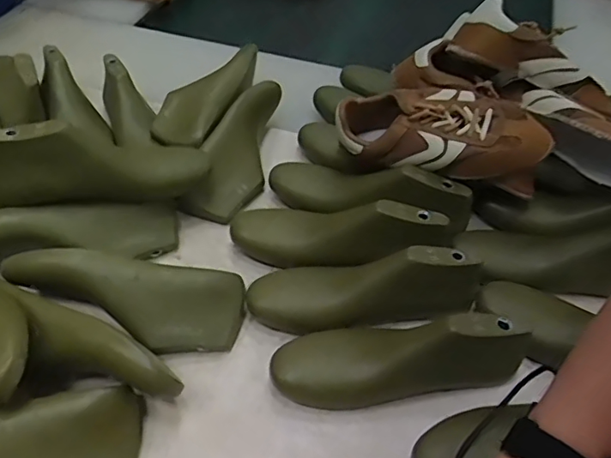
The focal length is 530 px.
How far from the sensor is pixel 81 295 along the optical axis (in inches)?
23.06

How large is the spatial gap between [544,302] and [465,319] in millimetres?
165

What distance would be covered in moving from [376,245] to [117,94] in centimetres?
44.3

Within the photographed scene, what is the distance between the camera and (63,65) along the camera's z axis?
0.783 m

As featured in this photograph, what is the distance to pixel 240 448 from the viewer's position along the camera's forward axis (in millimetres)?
518

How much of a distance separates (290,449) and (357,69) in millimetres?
632

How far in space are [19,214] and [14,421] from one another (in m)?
0.240

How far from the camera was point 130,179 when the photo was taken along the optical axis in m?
0.615

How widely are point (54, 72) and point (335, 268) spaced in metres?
0.518

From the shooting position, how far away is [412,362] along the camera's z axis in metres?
0.528

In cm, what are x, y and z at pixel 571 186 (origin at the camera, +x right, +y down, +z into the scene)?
(34.7, -5.6, 72.6)

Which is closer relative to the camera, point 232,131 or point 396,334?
point 396,334

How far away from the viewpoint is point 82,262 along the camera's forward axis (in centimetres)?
55.4

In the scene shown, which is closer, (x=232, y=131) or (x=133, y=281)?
(x=133, y=281)

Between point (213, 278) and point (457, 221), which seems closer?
point (213, 278)

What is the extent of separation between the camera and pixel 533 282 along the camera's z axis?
658 millimetres

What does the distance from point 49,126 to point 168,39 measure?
54.1 cm

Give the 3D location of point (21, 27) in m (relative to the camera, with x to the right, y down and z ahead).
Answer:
(-0.595, -0.421, 1.080)

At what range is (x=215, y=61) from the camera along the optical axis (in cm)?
101.4

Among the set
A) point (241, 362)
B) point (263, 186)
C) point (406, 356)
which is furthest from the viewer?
point (263, 186)

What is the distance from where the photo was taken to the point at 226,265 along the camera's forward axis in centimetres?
65.4

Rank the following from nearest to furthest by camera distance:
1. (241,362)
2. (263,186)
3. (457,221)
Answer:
(241,362) → (457,221) → (263,186)

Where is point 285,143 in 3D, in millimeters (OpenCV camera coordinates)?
(-31, -129, 804)
